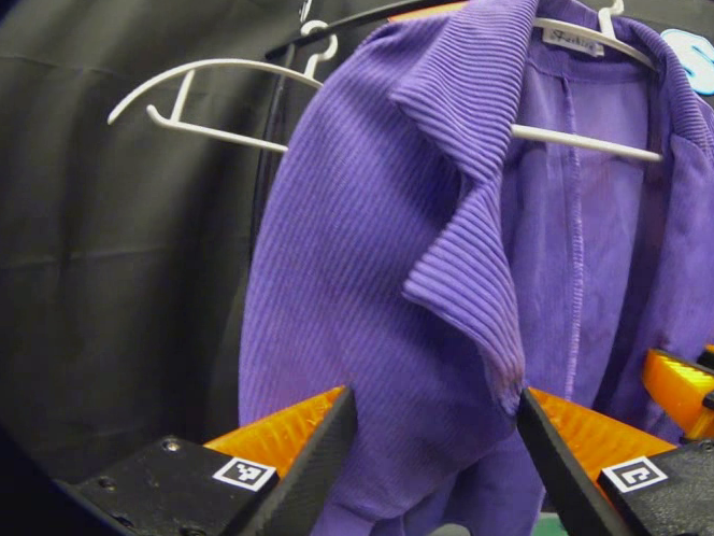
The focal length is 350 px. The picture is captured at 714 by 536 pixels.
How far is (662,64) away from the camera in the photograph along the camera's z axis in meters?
0.12

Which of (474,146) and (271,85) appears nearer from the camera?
(474,146)

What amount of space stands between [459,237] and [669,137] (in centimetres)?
19.2

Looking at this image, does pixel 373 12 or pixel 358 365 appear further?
pixel 373 12

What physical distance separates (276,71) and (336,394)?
327 millimetres

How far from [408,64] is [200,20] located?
0.80m

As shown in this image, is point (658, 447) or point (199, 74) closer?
point (658, 447)

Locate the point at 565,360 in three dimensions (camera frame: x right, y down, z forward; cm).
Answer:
(12.7, 7.1, 18.3)

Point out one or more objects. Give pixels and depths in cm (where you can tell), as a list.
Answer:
- purple ribbed jacket (400, 248): 13.5 cm
- empty white hanger (206, 97)

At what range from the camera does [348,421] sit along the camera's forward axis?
0.14 meters

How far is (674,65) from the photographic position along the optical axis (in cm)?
11.2

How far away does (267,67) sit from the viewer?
27.9cm

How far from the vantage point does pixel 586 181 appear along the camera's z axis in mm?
168

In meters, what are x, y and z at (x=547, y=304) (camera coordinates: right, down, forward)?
(0.111, 0.027, 0.180)

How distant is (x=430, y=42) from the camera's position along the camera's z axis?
12.4cm

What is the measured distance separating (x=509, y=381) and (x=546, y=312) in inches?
3.36

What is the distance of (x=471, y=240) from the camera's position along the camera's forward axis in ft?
0.34

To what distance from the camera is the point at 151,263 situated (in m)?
0.58
